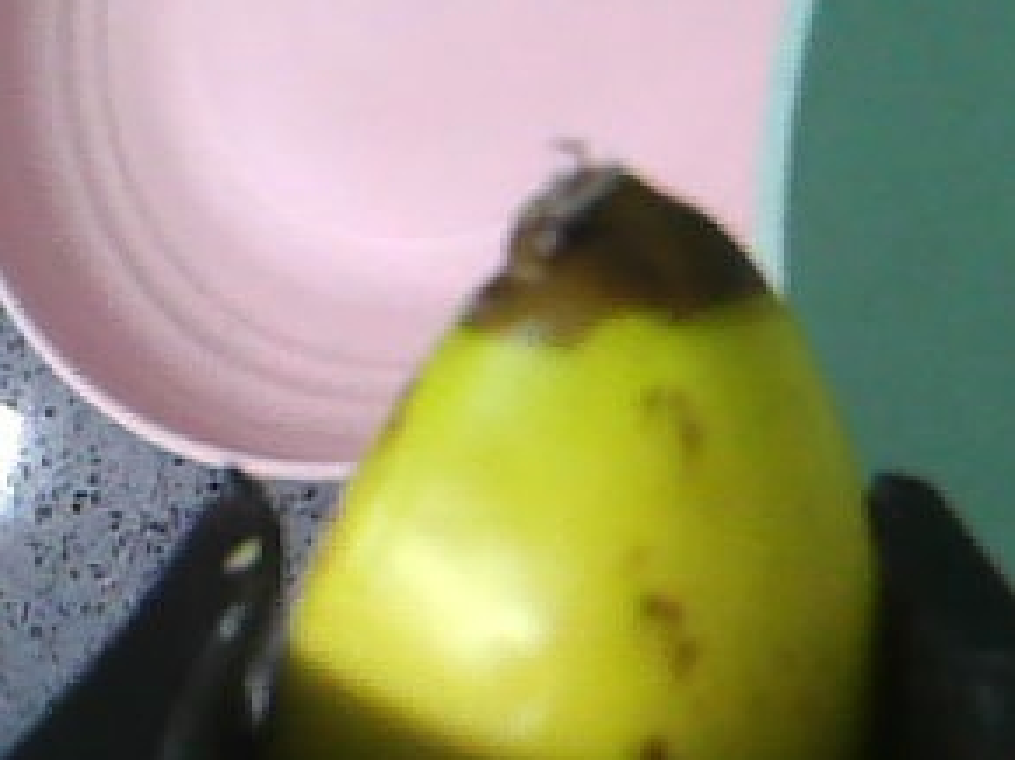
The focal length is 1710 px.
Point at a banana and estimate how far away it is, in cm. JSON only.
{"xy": [575, 681], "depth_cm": 8.2}
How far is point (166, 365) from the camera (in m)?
0.287
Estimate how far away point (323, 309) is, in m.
0.284
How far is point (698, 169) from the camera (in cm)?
25.2
